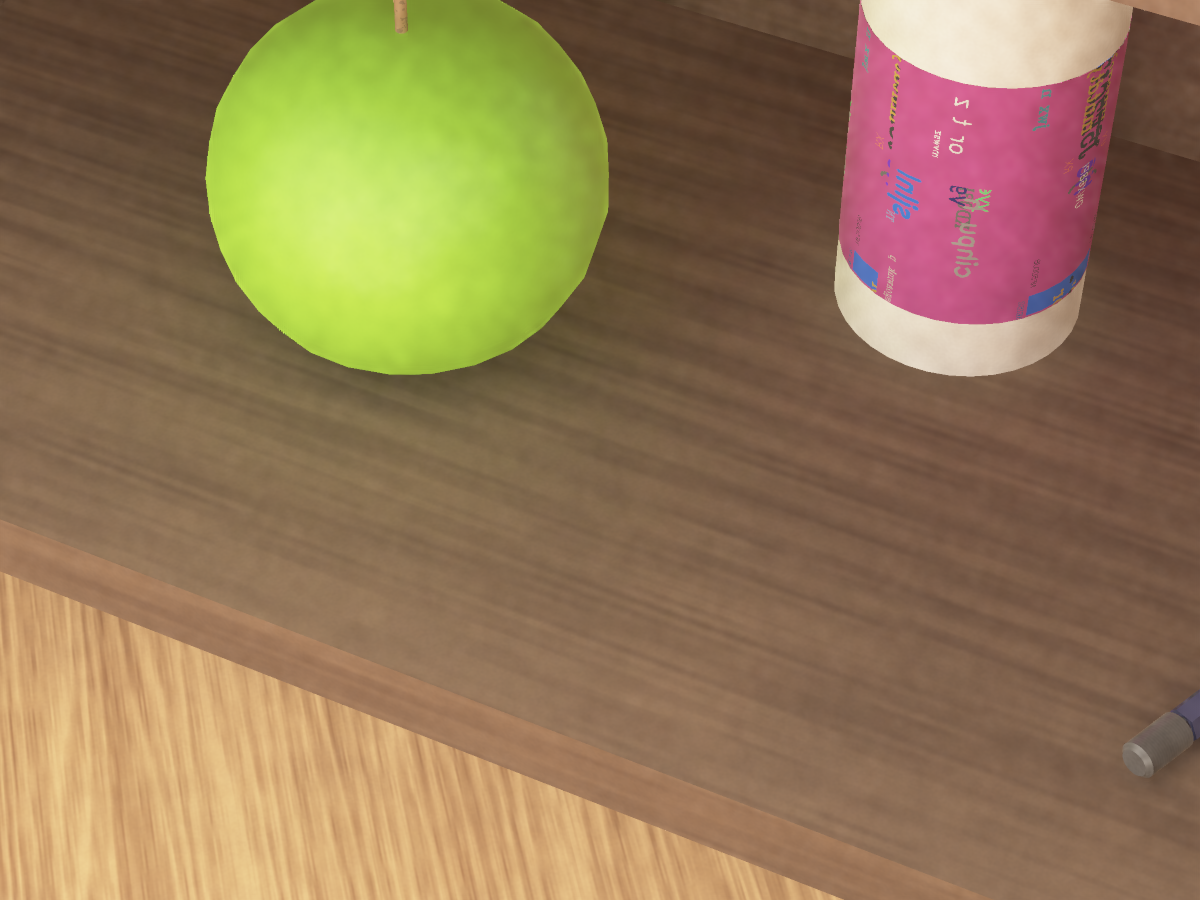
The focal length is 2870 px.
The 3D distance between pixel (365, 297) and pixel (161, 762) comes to 10 cm.
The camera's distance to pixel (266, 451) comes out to 58 cm.
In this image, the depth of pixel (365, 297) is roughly 55 cm.
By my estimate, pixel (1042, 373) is 60 cm from the camera.
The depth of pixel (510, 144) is 55 cm.
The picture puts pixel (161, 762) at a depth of 55 cm.
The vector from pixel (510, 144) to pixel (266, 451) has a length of 8 cm.
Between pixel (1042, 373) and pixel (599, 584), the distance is 11 cm.
